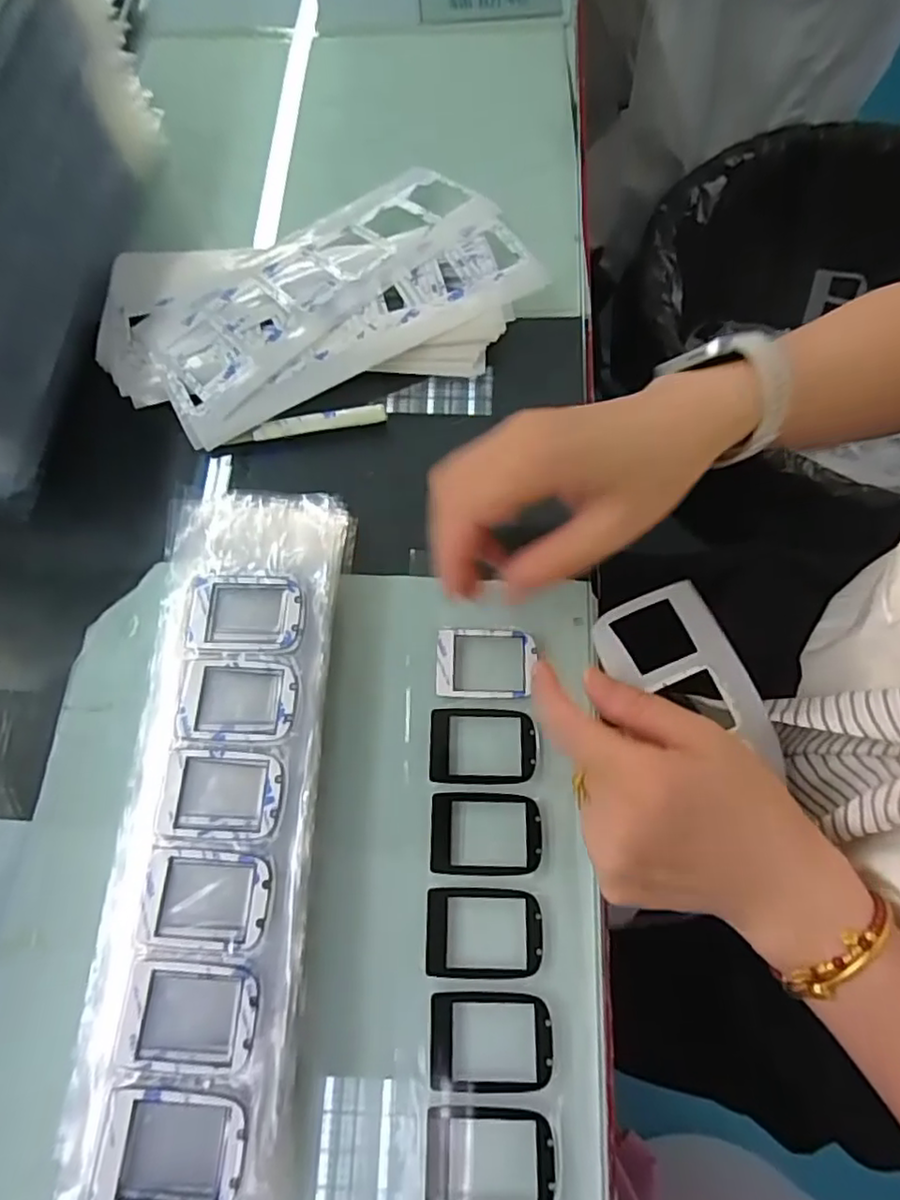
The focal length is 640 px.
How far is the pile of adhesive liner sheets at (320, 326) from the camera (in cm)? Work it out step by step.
Edges: (102, 369), (497, 206)
True size ≈ 26.6 cm
Apparent size = √((497 − 102)² + (369 − 206)²) = 427 px
Depth = focal length × true size / apparent size = 640 × 26.6 / 427 = 39.9 cm
